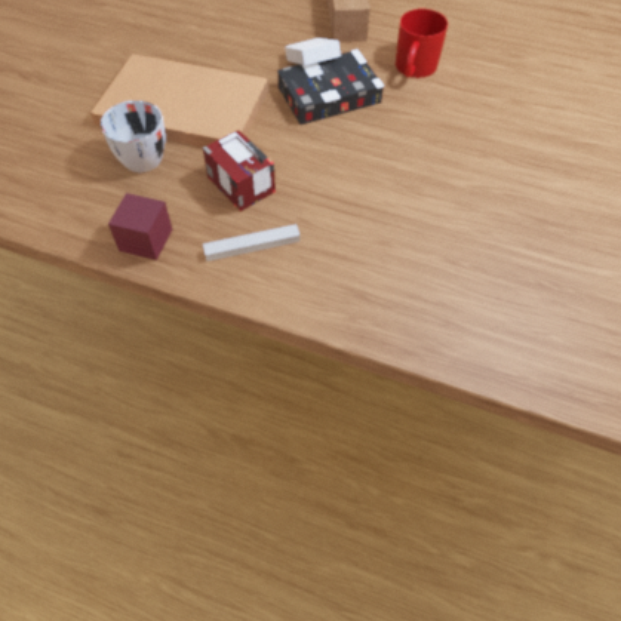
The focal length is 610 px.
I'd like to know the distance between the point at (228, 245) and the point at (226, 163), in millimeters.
110 mm
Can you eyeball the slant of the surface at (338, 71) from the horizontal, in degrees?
0°
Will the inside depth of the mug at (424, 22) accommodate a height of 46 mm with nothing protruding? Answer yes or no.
yes
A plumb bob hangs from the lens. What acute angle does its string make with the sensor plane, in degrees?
57°
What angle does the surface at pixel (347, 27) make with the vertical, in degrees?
0°
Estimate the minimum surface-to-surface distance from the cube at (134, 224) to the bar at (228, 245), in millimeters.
53 mm
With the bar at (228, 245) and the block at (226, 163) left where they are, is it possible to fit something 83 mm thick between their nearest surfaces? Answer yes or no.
no
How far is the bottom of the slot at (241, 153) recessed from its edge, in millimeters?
5 mm
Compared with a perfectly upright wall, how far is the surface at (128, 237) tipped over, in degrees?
0°
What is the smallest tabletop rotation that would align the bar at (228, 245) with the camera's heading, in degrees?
73°
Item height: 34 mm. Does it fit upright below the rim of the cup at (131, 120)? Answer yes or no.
yes
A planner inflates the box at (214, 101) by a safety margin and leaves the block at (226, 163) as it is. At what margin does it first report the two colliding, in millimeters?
11 mm
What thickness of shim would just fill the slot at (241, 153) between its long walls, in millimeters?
29 mm
